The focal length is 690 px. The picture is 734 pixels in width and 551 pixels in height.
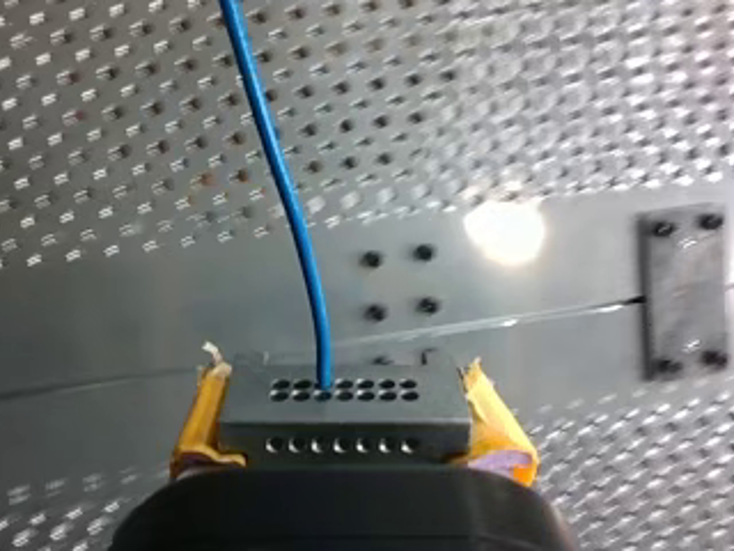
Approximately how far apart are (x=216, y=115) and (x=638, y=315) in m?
0.269

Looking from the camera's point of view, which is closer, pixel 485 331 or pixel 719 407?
pixel 485 331

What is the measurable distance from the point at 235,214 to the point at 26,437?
0.165m

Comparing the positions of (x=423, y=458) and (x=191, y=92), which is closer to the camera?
(x=423, y=458)

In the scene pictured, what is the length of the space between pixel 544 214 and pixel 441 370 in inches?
11.76

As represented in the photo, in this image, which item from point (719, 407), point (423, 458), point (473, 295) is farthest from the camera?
point (719, 407)

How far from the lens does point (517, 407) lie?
0.411 meters

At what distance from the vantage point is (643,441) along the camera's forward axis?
0.427 m

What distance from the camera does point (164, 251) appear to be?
369mm

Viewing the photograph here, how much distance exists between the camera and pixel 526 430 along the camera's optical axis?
0.414 meters

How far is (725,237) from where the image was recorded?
418 mm

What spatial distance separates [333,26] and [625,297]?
0.748 feet

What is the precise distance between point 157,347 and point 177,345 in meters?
0.011

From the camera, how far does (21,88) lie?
350mm

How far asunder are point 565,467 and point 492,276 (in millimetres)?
125

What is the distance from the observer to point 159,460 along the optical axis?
1.241 feet

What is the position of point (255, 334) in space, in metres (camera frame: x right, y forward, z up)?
(-0.062, 0.381, -0.033)

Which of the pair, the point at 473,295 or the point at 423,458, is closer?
the point at 423,458

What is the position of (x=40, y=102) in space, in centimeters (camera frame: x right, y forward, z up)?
(-16.8, 35.2, 8.9)

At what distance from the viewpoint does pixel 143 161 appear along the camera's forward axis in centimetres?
36.3

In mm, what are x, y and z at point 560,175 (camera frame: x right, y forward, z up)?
(111, 404, 57)

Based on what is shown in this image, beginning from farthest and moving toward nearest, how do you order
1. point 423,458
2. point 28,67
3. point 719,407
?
point 719,407 → point 28,67 → point 423,458

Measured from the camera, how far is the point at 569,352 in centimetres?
41.3
